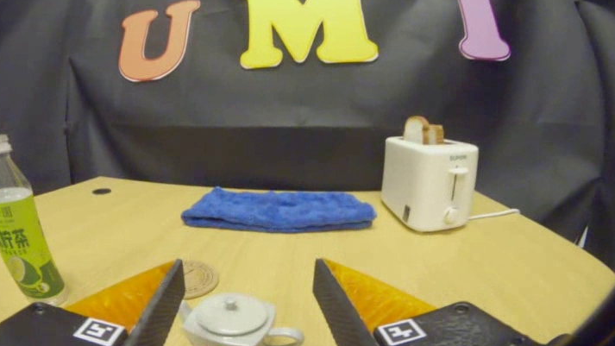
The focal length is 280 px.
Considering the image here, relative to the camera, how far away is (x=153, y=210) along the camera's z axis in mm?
520

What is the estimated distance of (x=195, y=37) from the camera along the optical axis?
26.14 inches

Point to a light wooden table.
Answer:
(517, 273)

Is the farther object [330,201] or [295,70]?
[295,70]

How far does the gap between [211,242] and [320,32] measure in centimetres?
55.7

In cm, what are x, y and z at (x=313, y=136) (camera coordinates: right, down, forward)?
(1.6, -9.3, 64.1)

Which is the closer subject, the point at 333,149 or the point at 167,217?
the point at 167,217

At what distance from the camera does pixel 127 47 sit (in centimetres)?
70.8

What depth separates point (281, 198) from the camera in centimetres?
54.9

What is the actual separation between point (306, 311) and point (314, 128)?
46.6cm

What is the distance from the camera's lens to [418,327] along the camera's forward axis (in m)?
0.074

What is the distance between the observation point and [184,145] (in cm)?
71.5

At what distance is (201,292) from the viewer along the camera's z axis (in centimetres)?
26.8

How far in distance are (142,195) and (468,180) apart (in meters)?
0.701

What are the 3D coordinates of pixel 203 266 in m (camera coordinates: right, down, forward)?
(-0.127, 0.137, 0.327)

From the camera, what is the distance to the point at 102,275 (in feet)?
0.856

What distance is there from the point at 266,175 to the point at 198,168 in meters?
0.193

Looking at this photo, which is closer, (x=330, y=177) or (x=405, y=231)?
(x=405, y=231)
